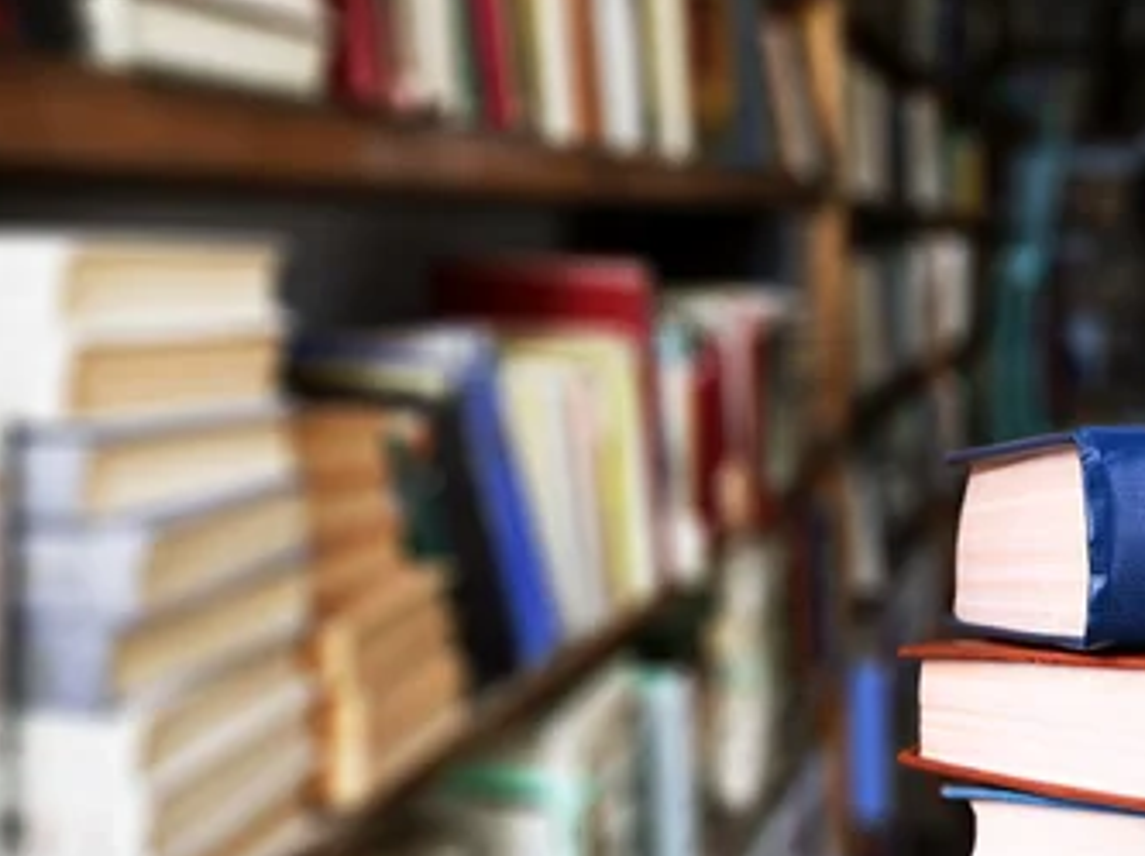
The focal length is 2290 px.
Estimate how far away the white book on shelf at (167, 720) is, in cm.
109.6
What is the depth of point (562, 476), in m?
1.984
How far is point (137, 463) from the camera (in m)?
1.104
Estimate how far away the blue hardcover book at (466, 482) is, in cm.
177.1
